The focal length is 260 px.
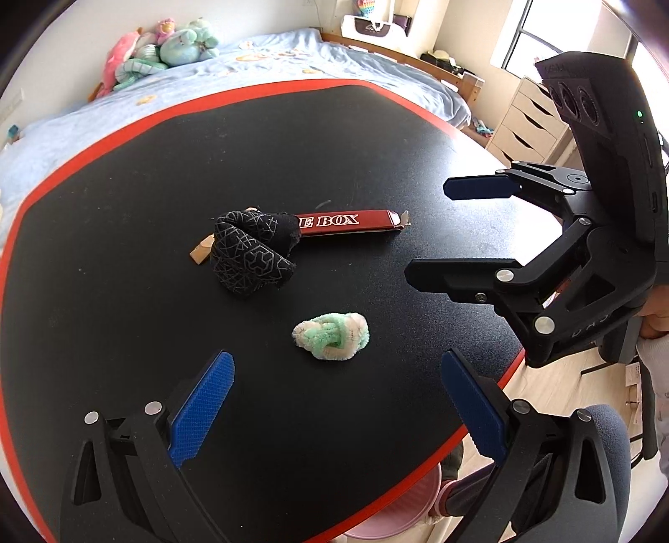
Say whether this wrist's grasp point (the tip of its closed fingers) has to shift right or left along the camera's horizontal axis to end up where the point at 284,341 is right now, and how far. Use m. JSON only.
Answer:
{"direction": "left", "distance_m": 0.028}

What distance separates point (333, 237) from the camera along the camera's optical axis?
177mm

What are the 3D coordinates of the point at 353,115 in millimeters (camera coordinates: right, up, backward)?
(21, 227, -294)

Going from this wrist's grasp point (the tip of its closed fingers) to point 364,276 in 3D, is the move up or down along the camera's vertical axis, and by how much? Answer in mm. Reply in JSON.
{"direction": "up", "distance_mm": 39}

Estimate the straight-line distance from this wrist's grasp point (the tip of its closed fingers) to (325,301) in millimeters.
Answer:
33

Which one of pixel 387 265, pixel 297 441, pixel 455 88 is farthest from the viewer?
pixel 455 88

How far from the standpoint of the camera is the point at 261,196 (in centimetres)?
18.9

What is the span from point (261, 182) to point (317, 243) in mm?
80

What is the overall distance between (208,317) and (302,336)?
0.058 metres

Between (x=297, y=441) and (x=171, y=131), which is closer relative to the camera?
(x=297, y=441)

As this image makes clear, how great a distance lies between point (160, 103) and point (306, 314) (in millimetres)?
695

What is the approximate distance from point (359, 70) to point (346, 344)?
100.2cm

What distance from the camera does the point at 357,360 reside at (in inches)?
5.37

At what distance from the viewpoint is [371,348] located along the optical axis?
5.56 inches

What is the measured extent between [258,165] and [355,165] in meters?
0.091

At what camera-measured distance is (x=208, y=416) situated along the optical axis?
0.081 meters

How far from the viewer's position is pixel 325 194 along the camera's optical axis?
19.9cm

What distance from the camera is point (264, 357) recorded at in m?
0.129

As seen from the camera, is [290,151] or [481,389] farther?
[290,151]

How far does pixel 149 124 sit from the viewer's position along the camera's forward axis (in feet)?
0.792

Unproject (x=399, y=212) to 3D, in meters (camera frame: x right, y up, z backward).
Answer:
(0.051, 0.058, -0.202)

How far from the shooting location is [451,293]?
10.1 centimetres

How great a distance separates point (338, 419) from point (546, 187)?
182 mm

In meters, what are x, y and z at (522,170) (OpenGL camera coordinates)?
(0.138, 0.085, -0.143)

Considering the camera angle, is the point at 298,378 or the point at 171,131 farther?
the point at 171,131

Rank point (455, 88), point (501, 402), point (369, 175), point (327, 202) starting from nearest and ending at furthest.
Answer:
1. point (501, 402)
2. point (327, 202)
3. point (369, 175)
4. point (455, 88)

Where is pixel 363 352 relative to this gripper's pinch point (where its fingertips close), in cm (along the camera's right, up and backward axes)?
(1.5, -0.4, -0.9)
